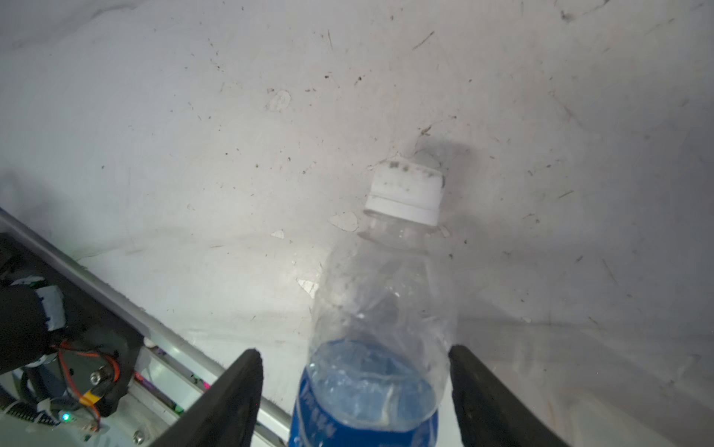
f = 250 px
Q1. Depth comparison between pixel (511, 356) and pixel (225, 283): which is farther?
A1. Pixel (225, 283).

Q2. I need to know: is pixel (302, 30) nearer the camera than pixel (565, 229) is? Answer yes or no.
A2. No.

Q3. how far between pixel (269, 392) and pixel (517, 50)
A3. 9.4 in.

Q4. Find the distance between pixel (229, 115) and the camera.
A4. 6.8 in.

Q5. Which is farther from the spot the photo was taken from, pixel (269, 392) or pixel (517, 50)?
A5. Pixel (269, 392).

Q6. Compute the norm of the vector from pixel (229, 115) to pixel (302, 30).
A6. 2.8 in.

